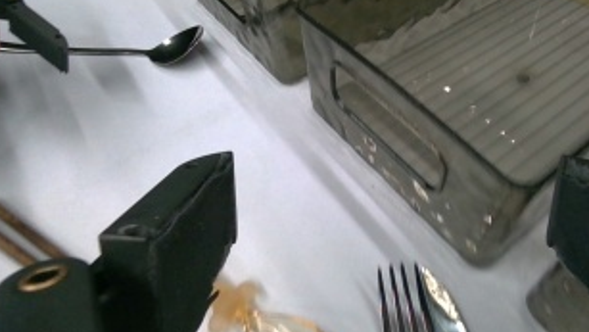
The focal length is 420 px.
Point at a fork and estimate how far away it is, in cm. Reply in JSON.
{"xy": [424, 321], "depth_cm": 18.9}
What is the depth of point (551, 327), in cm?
18.0
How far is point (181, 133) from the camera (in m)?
0.269
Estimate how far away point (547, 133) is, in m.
0.257
